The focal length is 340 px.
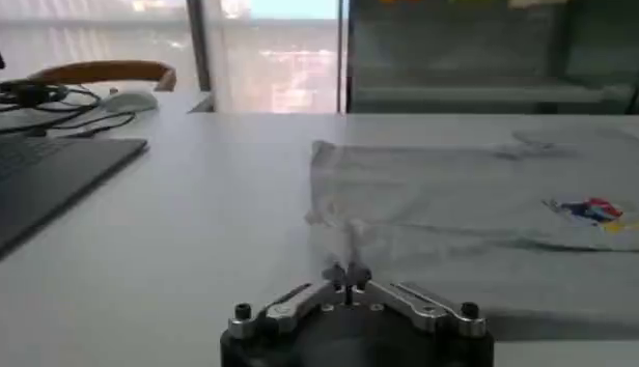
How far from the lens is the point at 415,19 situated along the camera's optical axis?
4.712 ft

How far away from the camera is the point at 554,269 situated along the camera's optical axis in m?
0.267

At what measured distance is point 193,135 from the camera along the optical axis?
572 millimetres

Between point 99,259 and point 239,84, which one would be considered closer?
point 99,259

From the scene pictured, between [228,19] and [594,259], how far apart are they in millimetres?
1770

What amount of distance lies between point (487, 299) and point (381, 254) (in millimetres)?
80

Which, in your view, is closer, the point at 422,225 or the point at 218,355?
the point at 218,355

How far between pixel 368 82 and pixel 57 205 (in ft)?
3.695

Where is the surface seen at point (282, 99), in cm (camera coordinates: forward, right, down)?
(181.7, -19.4, -44.5)

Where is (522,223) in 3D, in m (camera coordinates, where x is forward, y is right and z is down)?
(0.329, 0.198, 0.039)

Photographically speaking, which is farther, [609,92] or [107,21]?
[107,21]

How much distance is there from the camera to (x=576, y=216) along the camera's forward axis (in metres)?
0.341

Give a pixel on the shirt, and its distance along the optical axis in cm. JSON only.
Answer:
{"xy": [479, 203], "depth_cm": 36.6}

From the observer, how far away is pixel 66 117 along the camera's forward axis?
0.644 m

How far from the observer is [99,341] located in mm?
213

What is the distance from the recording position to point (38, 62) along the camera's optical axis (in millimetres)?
1799

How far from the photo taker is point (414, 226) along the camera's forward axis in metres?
0.318

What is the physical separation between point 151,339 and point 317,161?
30.2 centimetres
